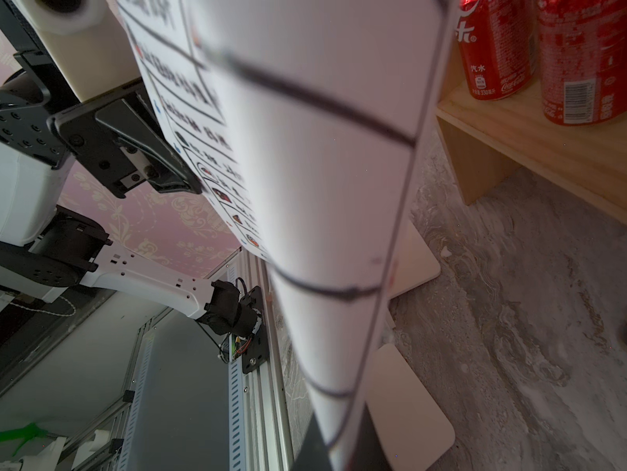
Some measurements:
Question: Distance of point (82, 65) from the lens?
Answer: 18.1 cm

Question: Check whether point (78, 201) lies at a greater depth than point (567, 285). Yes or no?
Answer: yes

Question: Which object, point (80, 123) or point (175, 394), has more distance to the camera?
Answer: point (175, 394)

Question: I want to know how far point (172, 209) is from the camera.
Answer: 79.4 cm

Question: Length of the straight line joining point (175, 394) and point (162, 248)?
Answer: 38.6 cm

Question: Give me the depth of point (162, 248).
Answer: 85.6 cm

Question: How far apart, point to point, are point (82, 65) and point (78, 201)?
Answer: 70.2 cm

